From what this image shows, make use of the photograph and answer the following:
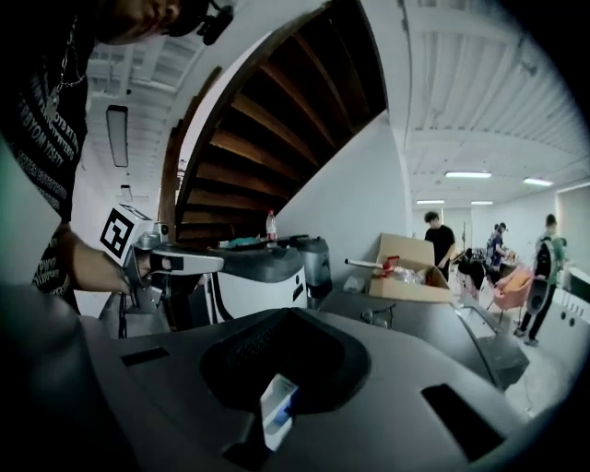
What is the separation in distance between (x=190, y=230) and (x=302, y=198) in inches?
55.55

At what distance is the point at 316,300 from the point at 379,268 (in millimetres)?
597

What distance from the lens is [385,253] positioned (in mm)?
1220

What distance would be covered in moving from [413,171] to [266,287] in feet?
13.707

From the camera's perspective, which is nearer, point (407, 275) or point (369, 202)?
point (407, 275)

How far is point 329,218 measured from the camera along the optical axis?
1.631m

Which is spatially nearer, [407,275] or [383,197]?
[407,275]

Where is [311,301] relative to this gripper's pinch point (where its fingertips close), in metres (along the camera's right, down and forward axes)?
(0.169, 0.507, 1.043)

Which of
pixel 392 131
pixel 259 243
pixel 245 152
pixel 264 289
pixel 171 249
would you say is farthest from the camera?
pixel 392 131

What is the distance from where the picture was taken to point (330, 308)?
53.9cm

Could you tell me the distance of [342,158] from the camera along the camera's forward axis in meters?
1.449

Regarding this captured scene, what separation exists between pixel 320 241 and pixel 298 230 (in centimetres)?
58.9

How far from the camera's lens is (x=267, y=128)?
85.5 centimetres

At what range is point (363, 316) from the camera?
0.446m

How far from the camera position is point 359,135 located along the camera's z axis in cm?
130.4

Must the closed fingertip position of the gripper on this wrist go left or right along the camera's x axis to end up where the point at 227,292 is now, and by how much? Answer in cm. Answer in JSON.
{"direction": "left", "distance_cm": 27.6}

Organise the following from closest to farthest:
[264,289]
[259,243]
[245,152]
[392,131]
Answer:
1. [264,289]
2. [259,243]
3. [245,152]
4. [392,131]

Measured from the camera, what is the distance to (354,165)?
140.3 centimetres

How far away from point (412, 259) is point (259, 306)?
1.388 metres

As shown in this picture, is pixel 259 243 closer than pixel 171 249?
No

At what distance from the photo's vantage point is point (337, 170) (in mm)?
1498

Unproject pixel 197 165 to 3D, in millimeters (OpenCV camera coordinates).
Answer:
(-661, -506, 798)

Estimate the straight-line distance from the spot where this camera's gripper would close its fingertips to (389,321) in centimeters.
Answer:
51.4

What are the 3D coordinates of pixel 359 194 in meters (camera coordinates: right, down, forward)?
(0.742, -0.481, 1.435)

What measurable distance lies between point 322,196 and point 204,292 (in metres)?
1.524

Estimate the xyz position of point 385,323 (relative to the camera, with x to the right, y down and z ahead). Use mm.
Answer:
(325, 297, 388)

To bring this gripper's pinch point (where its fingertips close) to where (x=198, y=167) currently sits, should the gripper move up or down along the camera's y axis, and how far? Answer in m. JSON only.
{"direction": "up", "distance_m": 0.553}
